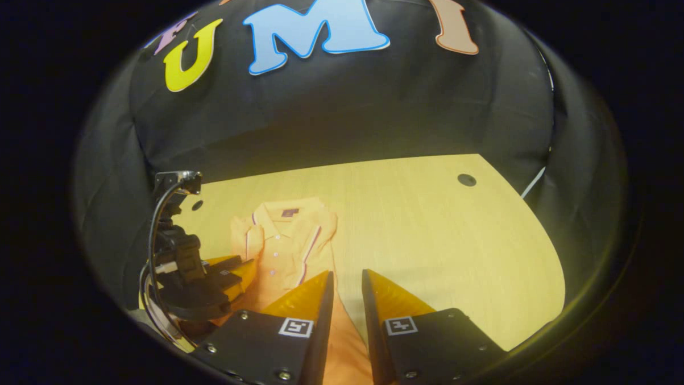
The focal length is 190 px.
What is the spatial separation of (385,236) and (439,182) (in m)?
0.229

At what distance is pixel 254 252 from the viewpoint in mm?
311

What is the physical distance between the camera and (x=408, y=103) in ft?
1.330

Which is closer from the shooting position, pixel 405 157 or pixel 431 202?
pixel 431 202

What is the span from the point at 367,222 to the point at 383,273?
0.124 meters

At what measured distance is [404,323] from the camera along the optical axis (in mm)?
63

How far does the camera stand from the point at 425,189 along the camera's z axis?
0.403 metres

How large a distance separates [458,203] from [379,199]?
0.601ft

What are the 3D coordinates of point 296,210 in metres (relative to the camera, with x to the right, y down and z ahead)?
(-0.102, 0.045, 0.397)

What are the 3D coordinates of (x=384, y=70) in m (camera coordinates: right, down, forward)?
(0.099, -0.338, 0.341)

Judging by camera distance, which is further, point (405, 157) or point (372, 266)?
point (405, 157)

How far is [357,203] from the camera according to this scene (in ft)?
1.313

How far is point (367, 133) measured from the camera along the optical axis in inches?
18.76

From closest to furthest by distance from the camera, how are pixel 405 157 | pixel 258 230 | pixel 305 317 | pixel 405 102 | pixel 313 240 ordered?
pixel 305 317 < pixel 313 240 < pixel 258 230 < pixel 405 102 < pixel 405 157

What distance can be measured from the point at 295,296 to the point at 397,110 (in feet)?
1.606

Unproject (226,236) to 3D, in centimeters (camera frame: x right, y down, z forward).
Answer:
(-27.4, 11.6, 35.6)

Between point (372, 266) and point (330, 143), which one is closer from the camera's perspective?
point (372, 266)

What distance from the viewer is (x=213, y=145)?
0.484 m

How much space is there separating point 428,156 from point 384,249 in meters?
0.394

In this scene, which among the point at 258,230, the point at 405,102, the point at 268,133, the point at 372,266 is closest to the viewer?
the point at 372,266

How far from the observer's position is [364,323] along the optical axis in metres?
0.189

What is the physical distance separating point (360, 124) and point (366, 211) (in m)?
0.265

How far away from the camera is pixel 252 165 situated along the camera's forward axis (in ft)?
1.797
